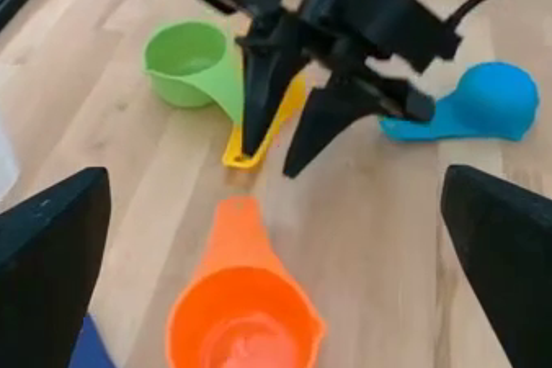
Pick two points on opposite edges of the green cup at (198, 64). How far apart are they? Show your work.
Physical size ≈ 8.1 cm
Edge pixels: (186, 107), (209, 26)
Apparent size = √((209 − 186)² + (107 − 26)²) = 84 px
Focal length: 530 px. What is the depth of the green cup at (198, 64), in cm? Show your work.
Distance = focal length × physical size ÷ apparent size = 530 × 8.1 ÷ 84 = 51.1 cm
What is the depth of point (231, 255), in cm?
33.3
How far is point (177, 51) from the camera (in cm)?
50.8
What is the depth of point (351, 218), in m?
0.401
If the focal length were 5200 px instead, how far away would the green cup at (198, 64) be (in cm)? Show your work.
Distance = focal length × physical size ÷ apparent size = 5200 × 8.1 ÷ 84 = 501.4 cm
